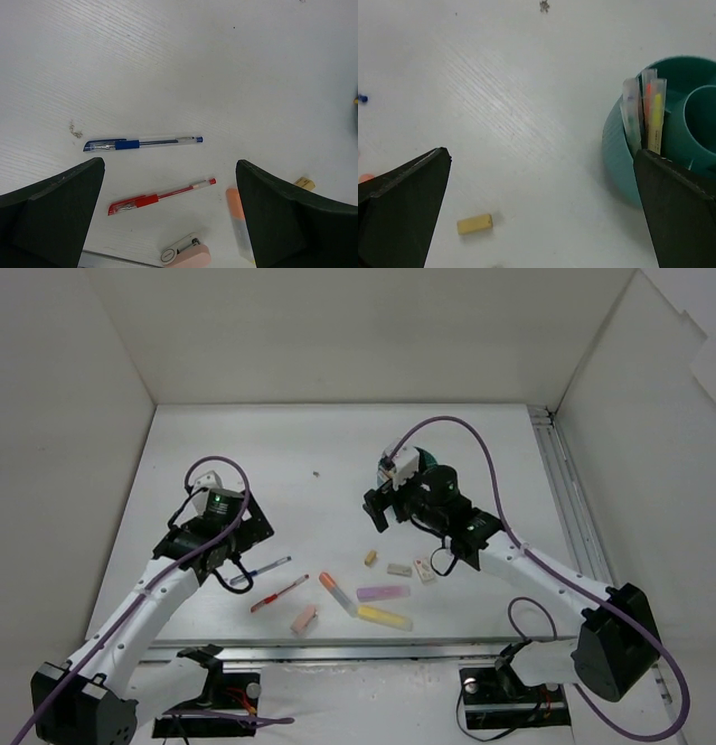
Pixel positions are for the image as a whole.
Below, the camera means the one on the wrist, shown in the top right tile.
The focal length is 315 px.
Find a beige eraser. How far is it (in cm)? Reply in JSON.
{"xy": [475, 224], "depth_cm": 29.7}
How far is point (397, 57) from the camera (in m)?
0.374
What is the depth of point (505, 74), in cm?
37.8
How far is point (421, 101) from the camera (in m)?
0.357
